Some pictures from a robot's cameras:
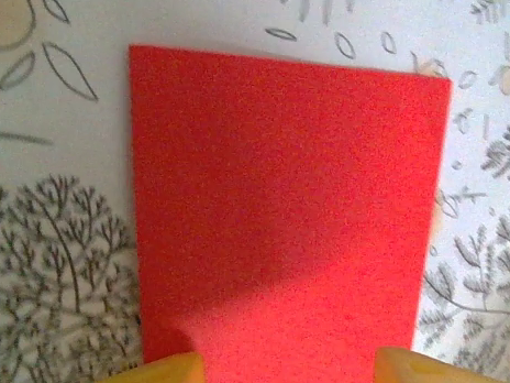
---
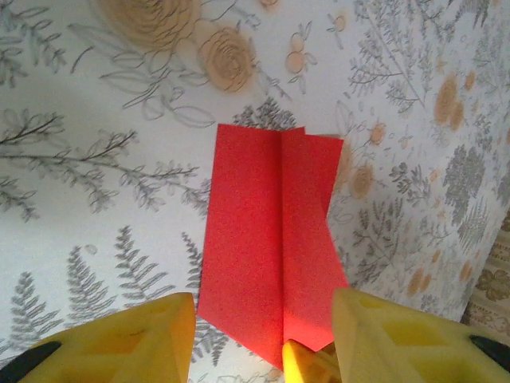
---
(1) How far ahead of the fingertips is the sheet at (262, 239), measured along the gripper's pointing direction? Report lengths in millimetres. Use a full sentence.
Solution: Ignoring sideways offset, the sheet at (262, 239) is ahead of the fingertips along the approach axis by 85 mm.
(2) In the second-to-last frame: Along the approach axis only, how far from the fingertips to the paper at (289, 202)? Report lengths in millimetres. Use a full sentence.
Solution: Counting only the direction the gripper points, the paper at (289, 202) is ahead of the jaw tips by 22 mm.
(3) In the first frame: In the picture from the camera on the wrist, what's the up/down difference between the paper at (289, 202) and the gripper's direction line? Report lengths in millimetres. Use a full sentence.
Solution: The vertical component of the paper at (289, 202)'s offset from the gripper axis, in the wrist image, is 30 mm up.
